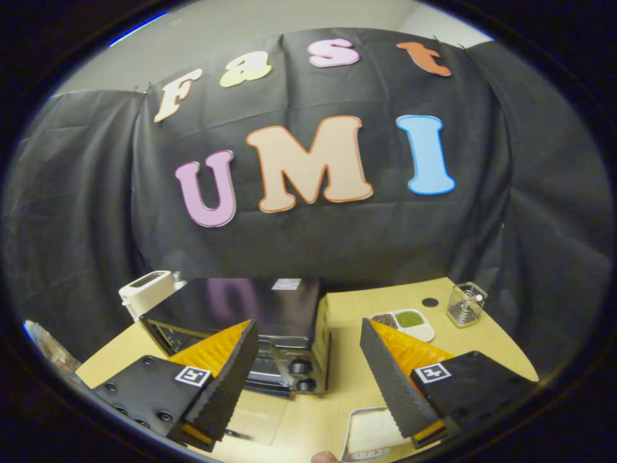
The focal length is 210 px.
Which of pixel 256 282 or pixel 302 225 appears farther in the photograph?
pixel 302 225

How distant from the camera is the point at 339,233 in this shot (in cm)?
66.7

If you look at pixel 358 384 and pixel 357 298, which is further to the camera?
pixel 357 298

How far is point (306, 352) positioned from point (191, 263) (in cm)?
78.0

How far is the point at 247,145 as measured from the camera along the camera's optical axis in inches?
25.03

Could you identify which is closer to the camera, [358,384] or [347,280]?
[358,384]

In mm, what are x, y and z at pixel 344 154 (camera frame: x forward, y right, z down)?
(597, 109, -269)

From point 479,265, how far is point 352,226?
0.594 metres

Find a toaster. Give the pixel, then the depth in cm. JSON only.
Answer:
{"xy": [147, 293], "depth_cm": 47.8}

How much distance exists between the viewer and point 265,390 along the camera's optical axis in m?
0.263

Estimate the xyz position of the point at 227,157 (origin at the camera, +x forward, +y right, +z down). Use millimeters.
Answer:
(656, -283, -299)

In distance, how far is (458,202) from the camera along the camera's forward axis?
1.882 feet

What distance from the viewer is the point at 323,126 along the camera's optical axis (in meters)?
0.581

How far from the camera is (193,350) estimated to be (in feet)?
0.283

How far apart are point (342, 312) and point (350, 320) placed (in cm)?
4.8

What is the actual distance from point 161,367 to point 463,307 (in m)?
0.558

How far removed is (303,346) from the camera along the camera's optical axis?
0.693 ft

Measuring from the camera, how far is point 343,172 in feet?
2.012
